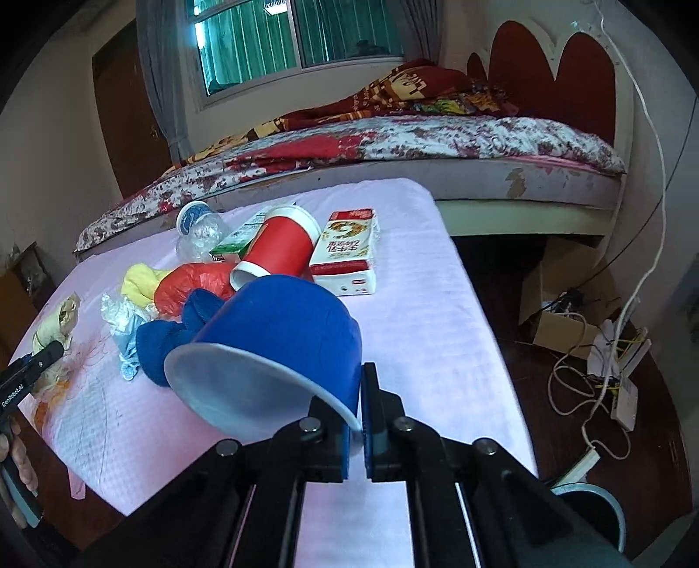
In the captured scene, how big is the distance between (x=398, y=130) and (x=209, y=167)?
1.484 feet

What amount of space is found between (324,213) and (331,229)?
0.134 meters

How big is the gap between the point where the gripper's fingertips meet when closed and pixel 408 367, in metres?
0.055

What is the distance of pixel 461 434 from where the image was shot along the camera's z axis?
12.8 centimetres

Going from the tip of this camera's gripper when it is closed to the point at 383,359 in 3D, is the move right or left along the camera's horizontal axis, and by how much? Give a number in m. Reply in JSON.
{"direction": "right", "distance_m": 0.020}

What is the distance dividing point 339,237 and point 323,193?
24.3 centimetres

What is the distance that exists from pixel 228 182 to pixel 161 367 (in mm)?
511

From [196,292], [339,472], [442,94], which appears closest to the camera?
[339,472]

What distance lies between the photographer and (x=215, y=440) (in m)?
0.147

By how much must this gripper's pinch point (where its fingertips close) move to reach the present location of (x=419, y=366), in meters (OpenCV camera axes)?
(0.043, 0.006, 0.040)

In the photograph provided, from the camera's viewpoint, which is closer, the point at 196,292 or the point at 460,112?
the point at 196,292

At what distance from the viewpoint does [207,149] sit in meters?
1.329

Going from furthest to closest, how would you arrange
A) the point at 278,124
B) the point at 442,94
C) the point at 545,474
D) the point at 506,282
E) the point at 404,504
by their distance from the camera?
the point at 278,124, the point at 442,94, the point at 506,282, the point at 545,474, the point at 404,504

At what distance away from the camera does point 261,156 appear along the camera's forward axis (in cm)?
49.7

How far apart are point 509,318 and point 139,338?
33.97 inches

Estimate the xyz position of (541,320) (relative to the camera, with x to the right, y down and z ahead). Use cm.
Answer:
(50.6, 5.3, 58.6)

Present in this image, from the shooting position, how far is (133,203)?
0.574m

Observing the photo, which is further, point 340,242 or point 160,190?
point 160,190

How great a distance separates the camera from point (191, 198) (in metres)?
0.542

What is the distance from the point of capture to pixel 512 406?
132 millimetres

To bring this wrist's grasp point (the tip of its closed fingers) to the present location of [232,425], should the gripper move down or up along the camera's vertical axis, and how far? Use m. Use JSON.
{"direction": "down", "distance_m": 0.029}

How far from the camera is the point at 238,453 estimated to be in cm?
6.2

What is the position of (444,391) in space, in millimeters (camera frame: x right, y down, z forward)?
(56, 55, 152)

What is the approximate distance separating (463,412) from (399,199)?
1.075 feet

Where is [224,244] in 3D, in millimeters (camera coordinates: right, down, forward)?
(-147, -65, 281)

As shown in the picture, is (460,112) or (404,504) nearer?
(404,504)

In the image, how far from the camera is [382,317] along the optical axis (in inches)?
8.20
